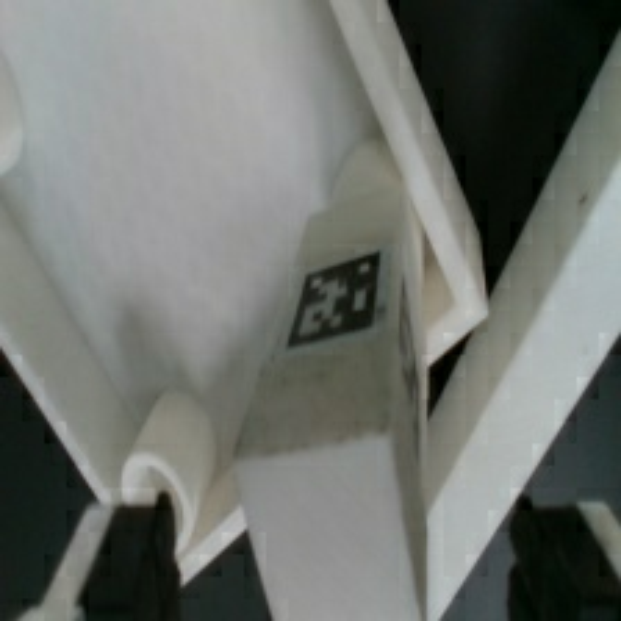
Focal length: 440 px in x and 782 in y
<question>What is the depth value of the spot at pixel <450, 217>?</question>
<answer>0.13 m</answer>
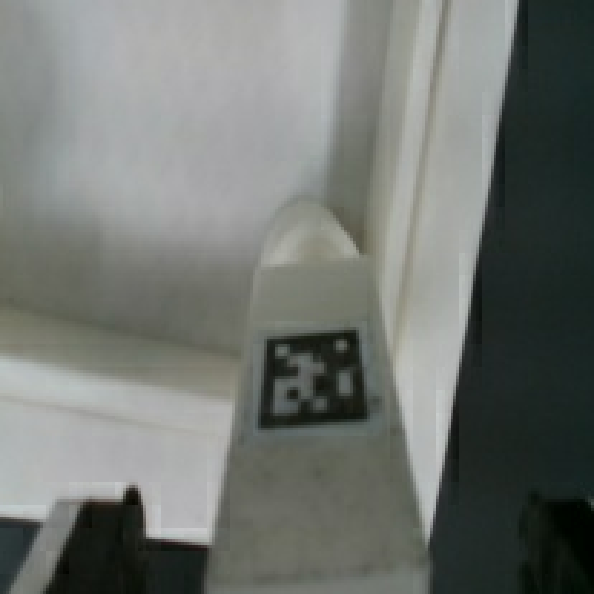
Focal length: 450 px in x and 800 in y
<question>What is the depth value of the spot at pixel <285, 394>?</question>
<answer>0.09 m</answer>
